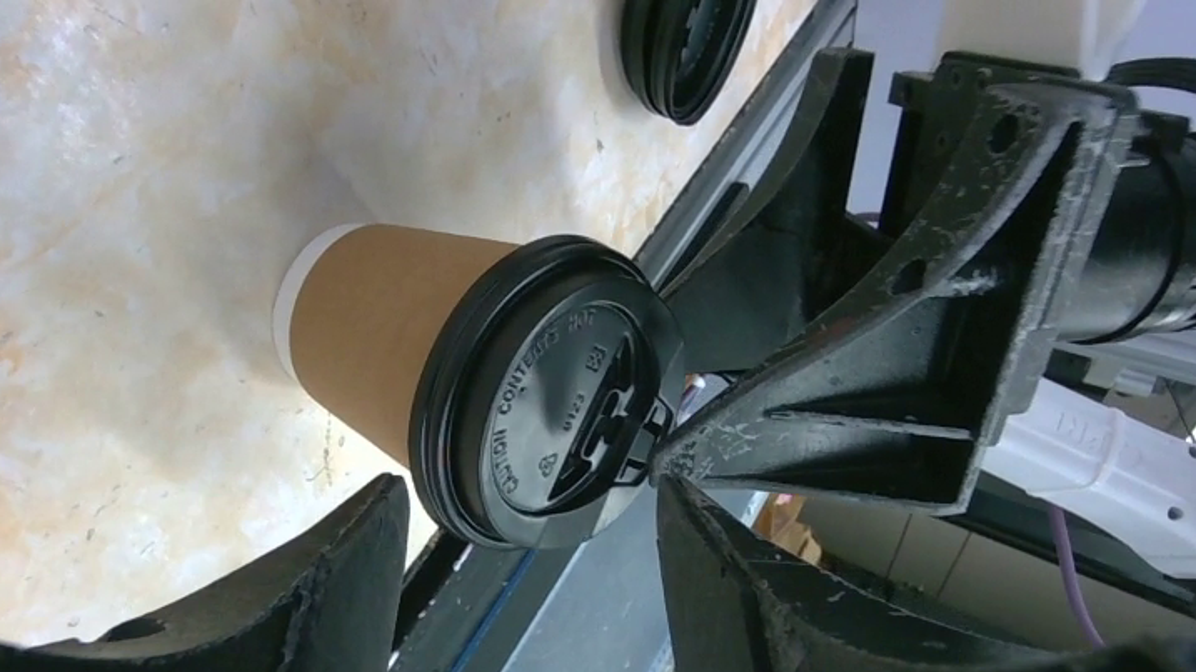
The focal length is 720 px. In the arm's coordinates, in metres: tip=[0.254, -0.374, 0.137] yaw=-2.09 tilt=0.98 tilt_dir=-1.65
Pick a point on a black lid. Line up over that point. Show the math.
Black lid: at (556, 374)
Spot straight below the gripper: (400, 436)
Error right in the image ≈ 0.037 m
Error up in the image ≈ 0.007 m
Image right, in the arm's axes = (cos(yaw), sin(yaw)) = (cos(-2.09), sin(-2.09)) = (-0.496, -0.868)
Image up, in the arm's axes = (-sin(yaw), cos(yaw)) = (0.868, -0.496)
Move = error right * image right + error up * image up = 0.037 * (-0.496, -0.868) + 0.007 * (0.868, -0.496) = (-0.012, -0.036) m
Goal = tip + move = (0.254, -0.374) + (-0.012, -0.036) = (0.242, -0.410) m
Distance to move = sqrt((-0.012)^2 + (-0.036)^2) = 0.038 m
Lined up already (within 0.02 m)? 0.038 >= 0.02, so no
